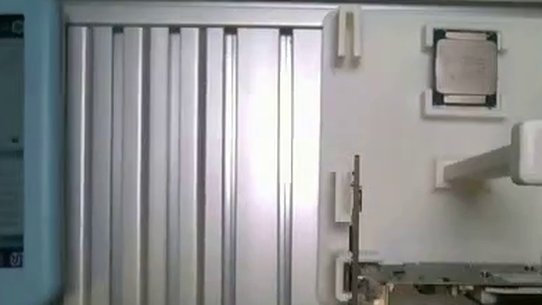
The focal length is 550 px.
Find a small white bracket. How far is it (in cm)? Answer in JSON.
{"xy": [348, 51], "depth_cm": 38.0}
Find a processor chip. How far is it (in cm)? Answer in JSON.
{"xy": [466, 56], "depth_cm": 37.1}
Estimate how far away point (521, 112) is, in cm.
38.5
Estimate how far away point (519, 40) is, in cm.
38.6
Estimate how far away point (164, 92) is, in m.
0.388
